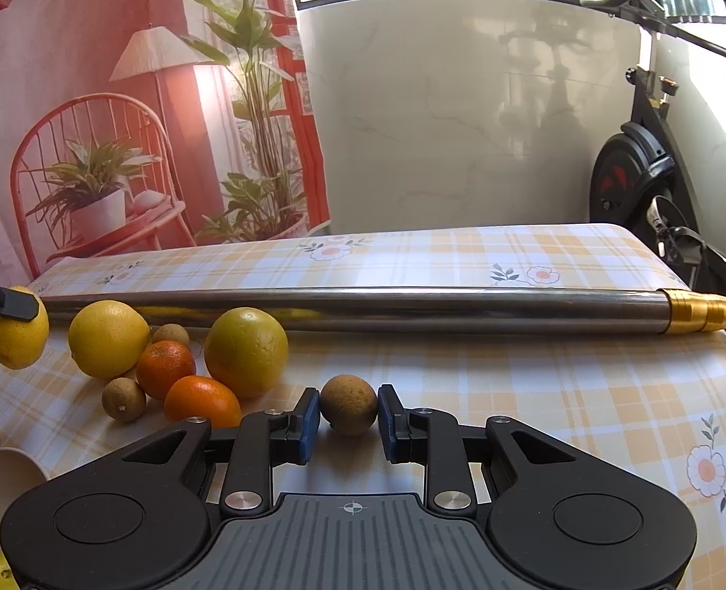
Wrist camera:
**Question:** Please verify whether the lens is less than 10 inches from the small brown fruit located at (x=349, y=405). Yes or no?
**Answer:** Yes

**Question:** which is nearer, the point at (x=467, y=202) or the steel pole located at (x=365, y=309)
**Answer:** steel pole located at (x=365, y=309)

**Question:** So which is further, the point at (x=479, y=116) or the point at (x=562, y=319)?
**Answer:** point at (x=479, y=116)

